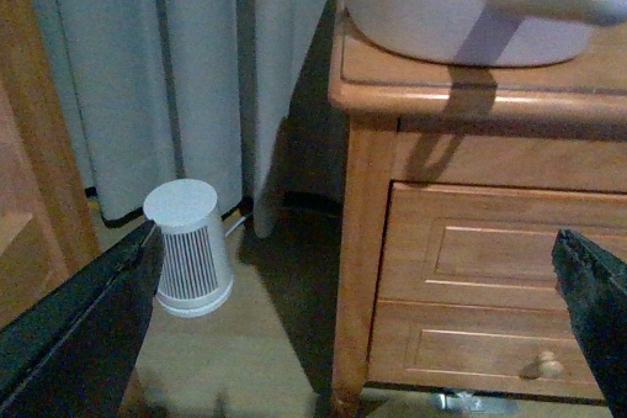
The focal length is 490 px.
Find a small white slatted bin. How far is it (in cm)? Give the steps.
Location: (190, 245)
Edges: (178, 180), (200, 314)
Size in the image = sqrt((200 - 178)^2 + (314 - 180)^2) = 136 px
Physical size ≈ 21.8 cm
Distance = focal length * physical size / size in the image = 490 * 21.8 / 136 = 78.5 cm
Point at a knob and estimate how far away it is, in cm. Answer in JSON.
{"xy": [547, 368], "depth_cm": 51.6}
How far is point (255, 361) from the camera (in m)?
0.71
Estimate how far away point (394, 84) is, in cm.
35.8
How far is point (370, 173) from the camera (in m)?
0.40
